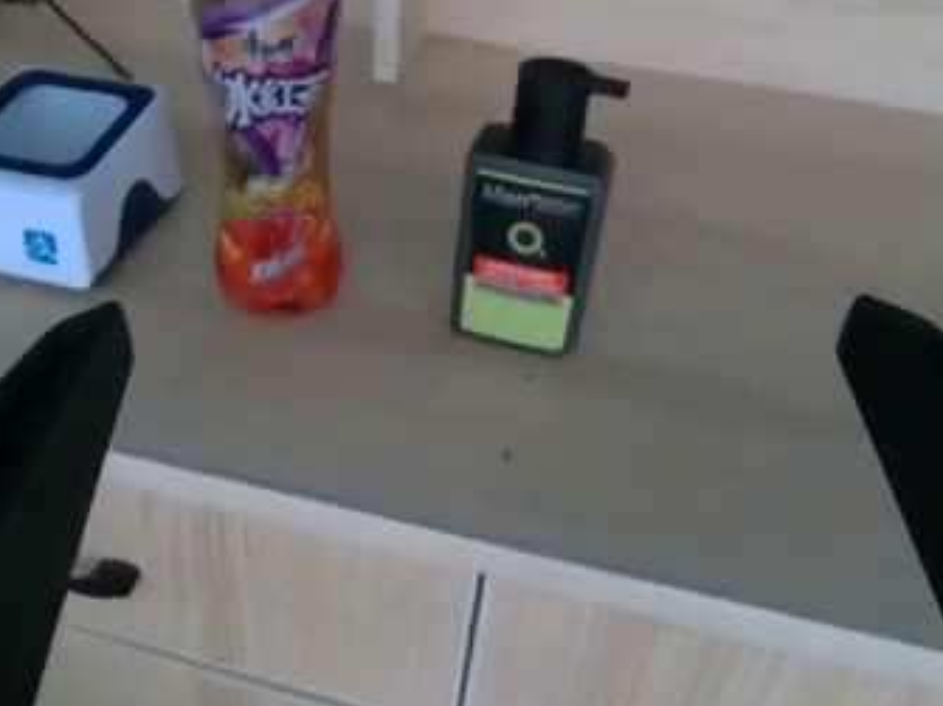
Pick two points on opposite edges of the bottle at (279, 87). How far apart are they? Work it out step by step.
Actual size: about 5.0 cm
Endpoints: (209, 87), (330, 87)
Size in the image = 330 - 209 = 121 px
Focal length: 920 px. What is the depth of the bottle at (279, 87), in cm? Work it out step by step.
Depth = focal length * actual size / size in the image = 920 * 5.0 / 121 = 38.0 cm
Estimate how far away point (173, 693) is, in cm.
51.4
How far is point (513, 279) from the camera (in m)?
0.419
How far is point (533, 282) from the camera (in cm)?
41.7
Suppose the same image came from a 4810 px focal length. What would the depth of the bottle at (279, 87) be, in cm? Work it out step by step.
Depth = focal length * actual size / size in the image = 4810 * 5.0 / 121 = 198.8 cm
